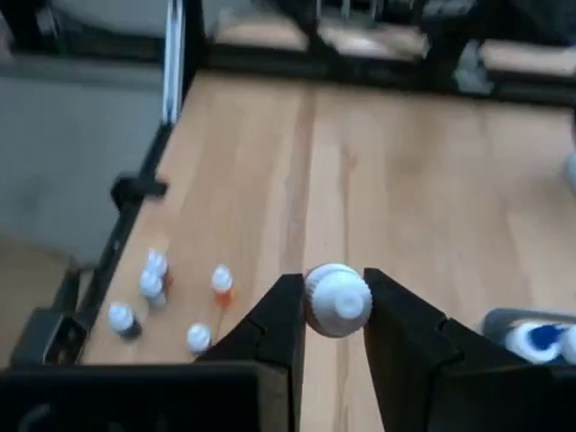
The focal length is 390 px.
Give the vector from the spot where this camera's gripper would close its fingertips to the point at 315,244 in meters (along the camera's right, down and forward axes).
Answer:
(0.016, 0.011, 0.304)

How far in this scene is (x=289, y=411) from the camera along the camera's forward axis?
0.061 m

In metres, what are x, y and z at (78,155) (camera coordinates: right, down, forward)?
(-0.816, -0.236, 1.525)

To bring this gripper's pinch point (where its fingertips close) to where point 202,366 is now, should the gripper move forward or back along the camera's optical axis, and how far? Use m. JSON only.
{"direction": "back", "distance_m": 0.073}

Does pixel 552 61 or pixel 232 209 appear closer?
pixel 232 209

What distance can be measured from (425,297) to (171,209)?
0.929 ft

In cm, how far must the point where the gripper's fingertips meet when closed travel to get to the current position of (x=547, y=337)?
23.0

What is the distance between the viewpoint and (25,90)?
5.742ft

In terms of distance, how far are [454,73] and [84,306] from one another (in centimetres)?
55.9

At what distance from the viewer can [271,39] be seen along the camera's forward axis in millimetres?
605

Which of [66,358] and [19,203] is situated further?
[19,203]

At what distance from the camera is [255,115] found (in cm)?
52.9

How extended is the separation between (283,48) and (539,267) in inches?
17.74

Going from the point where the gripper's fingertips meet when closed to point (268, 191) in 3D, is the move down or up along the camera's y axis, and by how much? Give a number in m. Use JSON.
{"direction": "up", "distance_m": 0.047}

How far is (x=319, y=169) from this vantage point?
0.476 m

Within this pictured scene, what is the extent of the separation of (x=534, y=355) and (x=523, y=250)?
19.6 cm

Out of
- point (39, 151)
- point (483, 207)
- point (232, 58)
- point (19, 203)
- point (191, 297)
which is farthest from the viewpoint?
point (39, 151)

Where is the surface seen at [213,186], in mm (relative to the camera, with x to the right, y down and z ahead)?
(-87, -34, 453)

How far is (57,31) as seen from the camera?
58.0 cm

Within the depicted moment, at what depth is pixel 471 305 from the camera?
1.241 ft

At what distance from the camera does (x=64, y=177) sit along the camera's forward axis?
1456 mm

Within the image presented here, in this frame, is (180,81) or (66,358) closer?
(66,358)

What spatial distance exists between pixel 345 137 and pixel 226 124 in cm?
15.8

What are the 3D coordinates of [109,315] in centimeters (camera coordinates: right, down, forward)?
(-14.7, 8.2, 32.2)

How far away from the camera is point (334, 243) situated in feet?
1.363

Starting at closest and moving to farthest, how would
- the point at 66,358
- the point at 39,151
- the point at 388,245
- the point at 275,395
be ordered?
the point at 275,395
the point at 66,358
the point at 388,245
the point at 39,151

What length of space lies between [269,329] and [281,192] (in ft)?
1.265
